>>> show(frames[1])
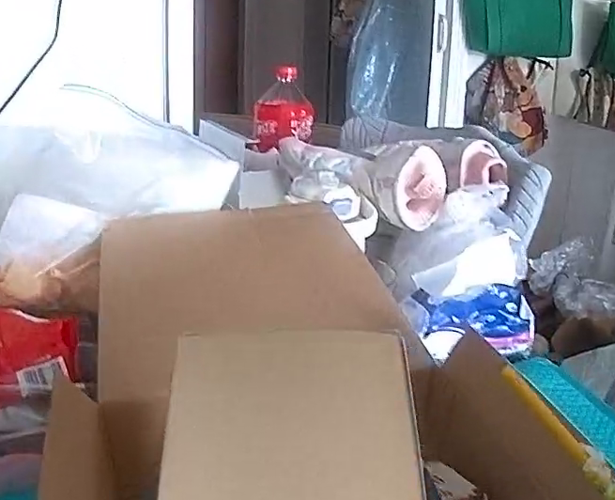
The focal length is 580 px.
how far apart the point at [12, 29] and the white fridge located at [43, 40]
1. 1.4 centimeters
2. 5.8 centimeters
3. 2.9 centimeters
2
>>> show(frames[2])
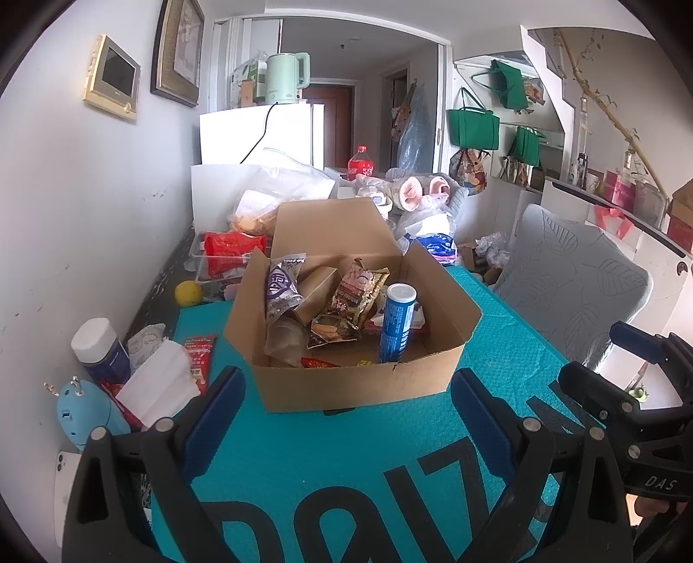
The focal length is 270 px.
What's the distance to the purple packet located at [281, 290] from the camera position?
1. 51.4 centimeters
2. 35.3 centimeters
2
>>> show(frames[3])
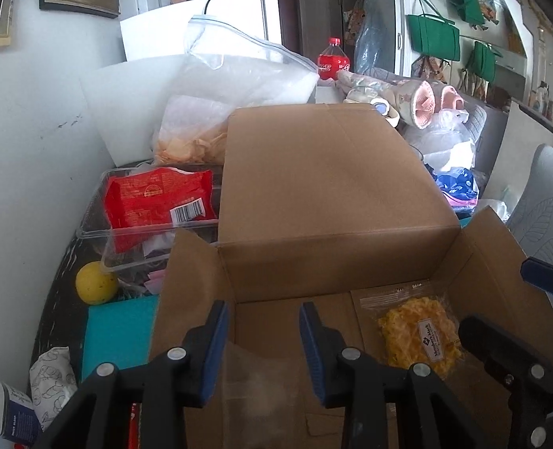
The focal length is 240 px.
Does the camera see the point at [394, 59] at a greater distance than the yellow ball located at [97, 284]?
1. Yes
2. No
1
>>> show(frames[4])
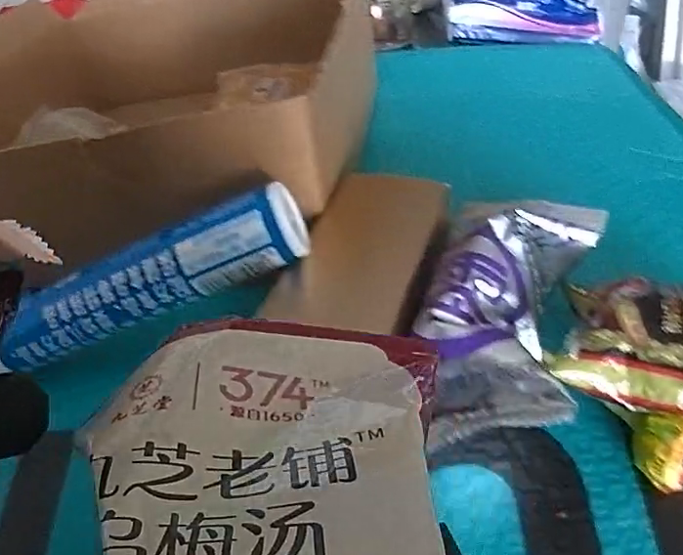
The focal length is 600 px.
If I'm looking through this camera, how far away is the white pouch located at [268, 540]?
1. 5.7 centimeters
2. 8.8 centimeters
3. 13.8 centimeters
2
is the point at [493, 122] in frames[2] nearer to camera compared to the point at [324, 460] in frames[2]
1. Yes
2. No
2
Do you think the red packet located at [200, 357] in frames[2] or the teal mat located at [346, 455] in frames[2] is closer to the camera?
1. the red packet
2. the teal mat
2
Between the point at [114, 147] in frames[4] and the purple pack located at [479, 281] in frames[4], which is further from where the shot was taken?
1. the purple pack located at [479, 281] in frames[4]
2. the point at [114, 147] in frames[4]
2
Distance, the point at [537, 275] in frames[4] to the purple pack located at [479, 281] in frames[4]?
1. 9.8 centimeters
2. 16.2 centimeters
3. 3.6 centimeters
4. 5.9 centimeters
3
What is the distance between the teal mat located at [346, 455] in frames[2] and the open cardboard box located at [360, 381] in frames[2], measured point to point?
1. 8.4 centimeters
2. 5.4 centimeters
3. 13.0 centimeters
1
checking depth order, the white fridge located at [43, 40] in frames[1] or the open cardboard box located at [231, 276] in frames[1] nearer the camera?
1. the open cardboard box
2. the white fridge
1
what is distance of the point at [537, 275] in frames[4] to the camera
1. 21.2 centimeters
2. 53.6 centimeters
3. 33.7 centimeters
1
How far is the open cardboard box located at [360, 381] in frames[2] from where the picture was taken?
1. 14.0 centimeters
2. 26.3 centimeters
2
